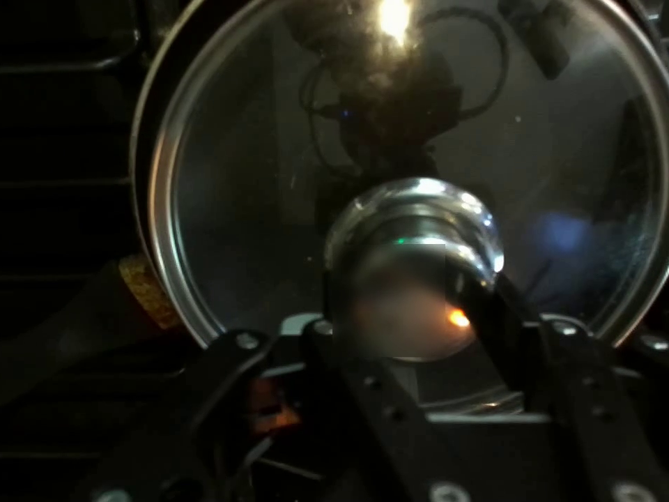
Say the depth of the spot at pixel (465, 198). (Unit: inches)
approximately 6.6 in
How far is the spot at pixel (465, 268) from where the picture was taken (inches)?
approximately 5.9 in
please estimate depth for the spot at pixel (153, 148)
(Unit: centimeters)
approximately 17.9 cm
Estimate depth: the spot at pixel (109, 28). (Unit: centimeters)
approximately 23.0 cm
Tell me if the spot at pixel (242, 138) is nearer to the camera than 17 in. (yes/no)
yes
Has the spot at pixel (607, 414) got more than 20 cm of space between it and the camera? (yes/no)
no
